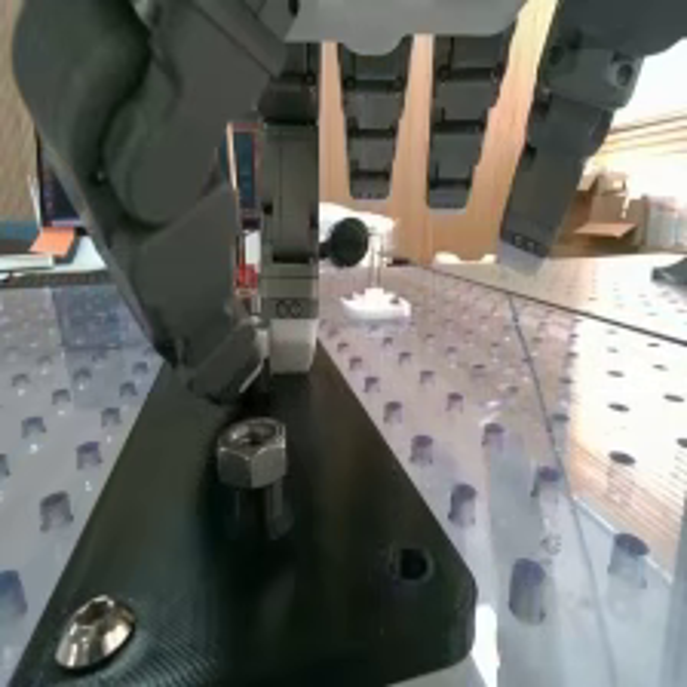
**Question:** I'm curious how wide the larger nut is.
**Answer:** Around 1.2cm

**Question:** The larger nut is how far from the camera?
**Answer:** Around 7.6cm

